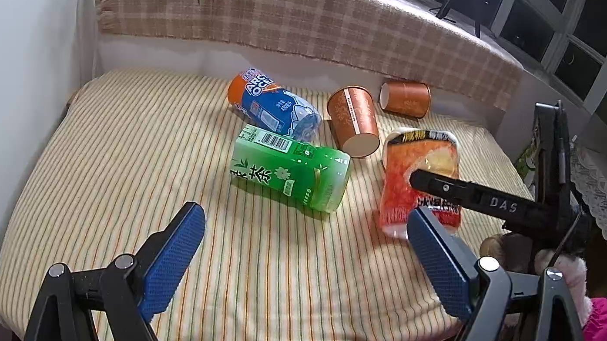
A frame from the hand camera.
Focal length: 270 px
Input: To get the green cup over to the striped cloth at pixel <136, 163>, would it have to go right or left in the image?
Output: left
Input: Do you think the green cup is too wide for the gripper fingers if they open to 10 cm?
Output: no
